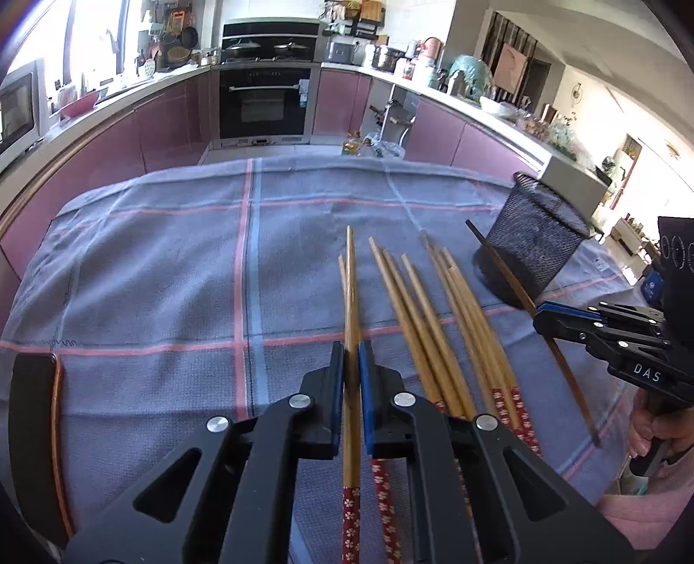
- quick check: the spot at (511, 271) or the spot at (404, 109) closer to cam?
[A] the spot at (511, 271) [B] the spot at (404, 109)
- A
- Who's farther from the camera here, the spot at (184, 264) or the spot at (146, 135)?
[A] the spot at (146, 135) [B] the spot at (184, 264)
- A
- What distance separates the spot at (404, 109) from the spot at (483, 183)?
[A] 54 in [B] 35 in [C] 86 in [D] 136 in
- A
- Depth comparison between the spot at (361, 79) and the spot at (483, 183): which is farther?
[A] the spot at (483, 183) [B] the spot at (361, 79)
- B
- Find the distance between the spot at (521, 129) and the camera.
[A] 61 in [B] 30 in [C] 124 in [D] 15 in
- B
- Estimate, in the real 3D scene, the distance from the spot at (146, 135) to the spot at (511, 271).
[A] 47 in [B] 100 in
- A
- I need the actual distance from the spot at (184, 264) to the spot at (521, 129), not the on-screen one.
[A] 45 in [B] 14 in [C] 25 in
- A
